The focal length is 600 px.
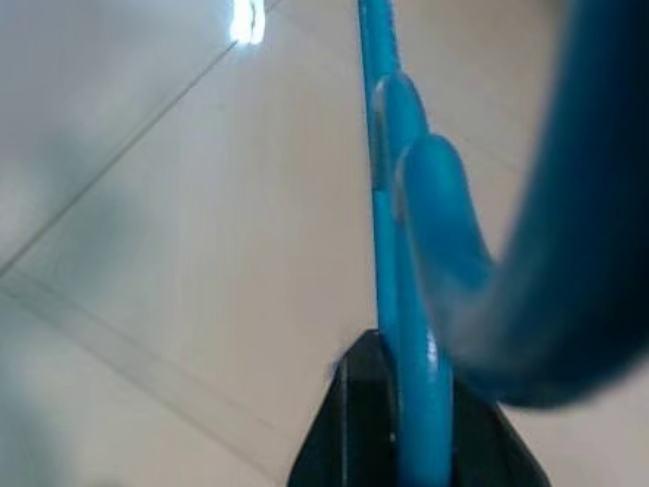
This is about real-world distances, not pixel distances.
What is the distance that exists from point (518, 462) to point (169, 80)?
0.856 metres

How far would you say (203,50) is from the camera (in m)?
0.878

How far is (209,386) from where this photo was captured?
0.715 metres

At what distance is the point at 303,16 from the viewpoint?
0.924 metres

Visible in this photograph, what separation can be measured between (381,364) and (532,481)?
2.5 centimetres

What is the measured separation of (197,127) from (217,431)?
0.411 m

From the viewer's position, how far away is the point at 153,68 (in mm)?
856

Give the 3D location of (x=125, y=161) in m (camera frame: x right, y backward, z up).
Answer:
(-0.266, -0.807, 0.110)

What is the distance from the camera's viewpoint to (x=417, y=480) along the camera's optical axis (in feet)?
0.231

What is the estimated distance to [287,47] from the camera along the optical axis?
902mm

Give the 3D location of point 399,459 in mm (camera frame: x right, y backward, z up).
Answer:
(9, -71, -26)

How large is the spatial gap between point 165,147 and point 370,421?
2.603 feet

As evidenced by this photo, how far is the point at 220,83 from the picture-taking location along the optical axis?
34.11 inches

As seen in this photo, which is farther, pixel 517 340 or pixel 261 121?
pixel 261 121

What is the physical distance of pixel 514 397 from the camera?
0.053m

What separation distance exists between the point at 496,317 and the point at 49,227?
791 millimetres

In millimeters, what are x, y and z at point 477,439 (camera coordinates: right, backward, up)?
(20, -77, -26)

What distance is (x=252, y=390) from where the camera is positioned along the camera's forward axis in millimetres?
722

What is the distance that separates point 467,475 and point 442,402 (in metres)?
0.012

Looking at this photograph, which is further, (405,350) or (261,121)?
(261,121)

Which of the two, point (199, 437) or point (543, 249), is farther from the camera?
point (199, 437)
